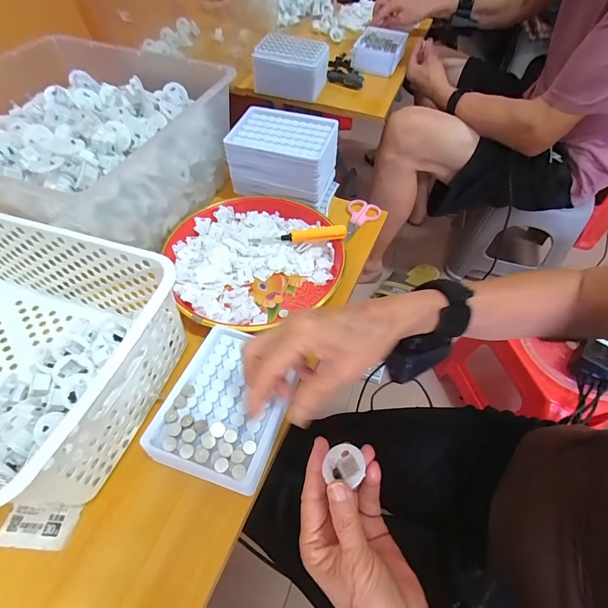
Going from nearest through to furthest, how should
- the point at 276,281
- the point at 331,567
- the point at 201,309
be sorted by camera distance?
the point at 331,567, the point at 201,309, the point at 276,281

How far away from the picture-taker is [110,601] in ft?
0.834

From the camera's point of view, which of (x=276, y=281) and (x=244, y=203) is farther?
(x=244, y=203)

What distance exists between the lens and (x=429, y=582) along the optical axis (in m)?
0.364

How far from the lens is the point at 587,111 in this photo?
0.590 metres

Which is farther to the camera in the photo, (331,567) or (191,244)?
(191,244)

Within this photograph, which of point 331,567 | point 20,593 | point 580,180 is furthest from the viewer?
point 580,180

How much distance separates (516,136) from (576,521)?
65.2 cm

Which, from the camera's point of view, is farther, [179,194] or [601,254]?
[601,254]

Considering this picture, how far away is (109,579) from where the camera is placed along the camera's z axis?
0.263m

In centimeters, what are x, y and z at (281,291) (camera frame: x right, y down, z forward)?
(-2.7, -1.4, 43.4)

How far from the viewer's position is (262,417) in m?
0.310

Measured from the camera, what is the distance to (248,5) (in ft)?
2.734

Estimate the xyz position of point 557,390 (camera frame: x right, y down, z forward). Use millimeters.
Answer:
(448, 153, 592)

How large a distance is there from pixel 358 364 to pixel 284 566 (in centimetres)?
37.0

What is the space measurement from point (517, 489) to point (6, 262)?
0.581 m

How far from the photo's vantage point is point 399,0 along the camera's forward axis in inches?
34.47

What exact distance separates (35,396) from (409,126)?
0.742 meters

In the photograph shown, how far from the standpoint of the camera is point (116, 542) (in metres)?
0.279

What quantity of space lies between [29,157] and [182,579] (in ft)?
1.442

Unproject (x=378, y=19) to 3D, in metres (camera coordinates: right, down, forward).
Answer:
(0.184, -0.694, 0.890)

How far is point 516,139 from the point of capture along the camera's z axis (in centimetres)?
66.3

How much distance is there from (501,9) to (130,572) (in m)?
1.296
